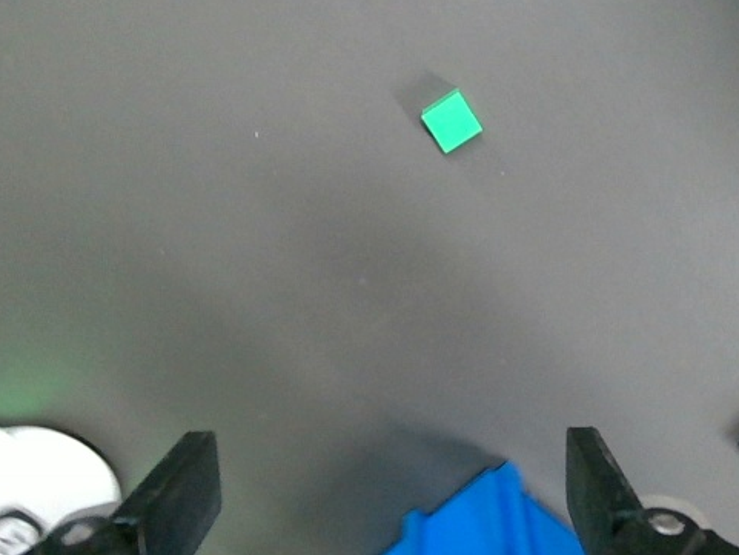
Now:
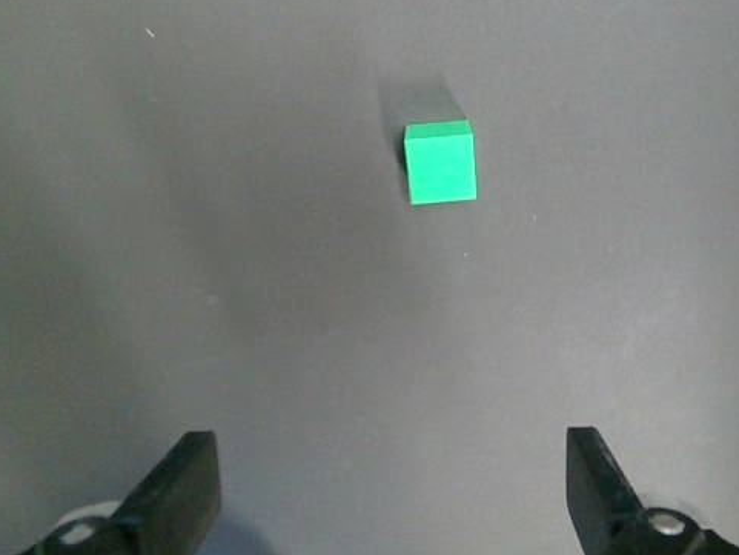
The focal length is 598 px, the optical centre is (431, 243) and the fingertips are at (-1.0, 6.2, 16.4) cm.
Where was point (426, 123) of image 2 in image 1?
[434, 102]
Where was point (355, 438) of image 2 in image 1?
[498, 338]
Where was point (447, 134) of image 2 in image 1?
[445, 99]
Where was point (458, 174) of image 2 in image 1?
[465, 120]
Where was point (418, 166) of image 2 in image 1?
[438, 128]
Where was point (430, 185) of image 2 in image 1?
[451, 136]
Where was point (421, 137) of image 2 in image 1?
[430, 109]
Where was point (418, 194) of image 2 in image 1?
[446, 145]
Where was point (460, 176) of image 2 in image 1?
[466, 120]
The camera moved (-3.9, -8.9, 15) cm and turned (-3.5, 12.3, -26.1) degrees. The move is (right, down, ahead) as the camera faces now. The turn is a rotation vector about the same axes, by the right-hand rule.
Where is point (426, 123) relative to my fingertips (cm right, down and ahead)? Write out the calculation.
In image 1: (434, 102)
Lens distortion: small
With the camera's turn undone = (434, 102) rotated by (3.5, -12.3, 26.1) degrees = (380, 49)
Parallax in y = 49 - 123 = -74 px
Pixels from centre = 49 - 243 = -194 px
Depth = (focal length * move down - pixels from centre * move ahead) / parallax = (598 * (-8.9) - (-194) * 15) / (-74) = (-5322.2 - (-2910)) / (-74) = -2412.2 / (-74) = 32.6 cm
Right of the camera = (x - centre x) * depth / focal length = (426 - 431) * 32.6 / 598 = -0.3 cm
Down from the camera = (y - centre y) * depth / focal length = (123 - 243) * 32.6 / 598 = -6.5 cm
From the fingertips = (right, down, depth) - fingertips = (-0.3, -6.5, 32.6) - (-1.0, 6.2, 16.4) = (0.7, -12.7, 16.2) cm
Is that point where the fingertips would close? no
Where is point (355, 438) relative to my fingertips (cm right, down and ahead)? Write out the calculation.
In image 1: (498, 338)
Lens distortion: small
With the camera's turn undone = (498, 338) rotated by (3.5, -12.3, 26.1) degrees = (333, 293)
Parallax in y = 293 - 438 = -145 px
Pixels from centre = 293 - 243 = 50 px
Depth = (focal length * move down - pixels from centre * move ahead) / parallax = (598 * (-8.9) - 50 * 15) / (-145) = (-5322.2 - 750) / (-145) = -6072.2 / (-145) = 41.9 cm
Right of the camera ~ -5.4 cm
Down from the camera ~ 13.8 cm
From the fingertips = (right, down, depth) - fingertips = (-5.4, 13.8, 41.9) - (-1.0, 6.2, 16.4) = (-4.4, 7.6, 25.5) cm
Is that point where the fingertips would close? no
